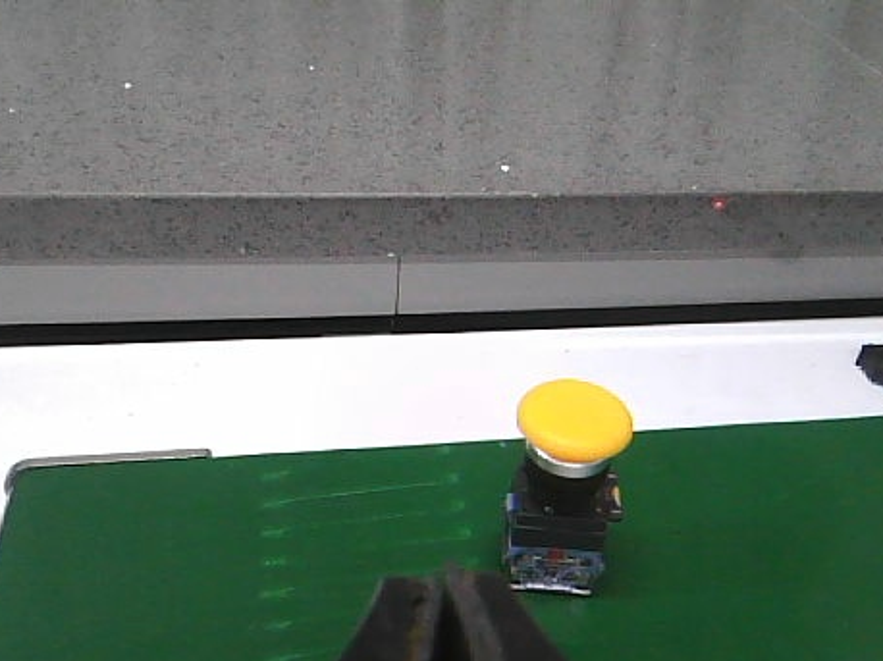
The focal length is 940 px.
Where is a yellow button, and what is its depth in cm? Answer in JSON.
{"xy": [573, 419], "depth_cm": 32.2}
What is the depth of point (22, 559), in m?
0.348
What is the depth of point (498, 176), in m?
0.555
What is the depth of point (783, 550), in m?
0.371
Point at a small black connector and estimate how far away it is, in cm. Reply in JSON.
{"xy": [878, 361], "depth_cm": 57.8}
